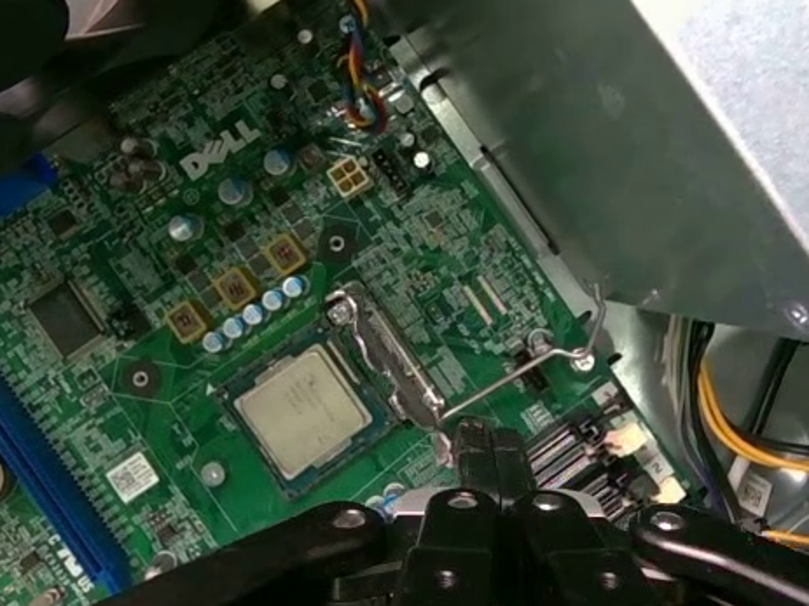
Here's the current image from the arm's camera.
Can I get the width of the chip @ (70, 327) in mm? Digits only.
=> 16
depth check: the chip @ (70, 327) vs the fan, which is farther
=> chip
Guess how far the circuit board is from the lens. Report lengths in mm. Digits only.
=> 218
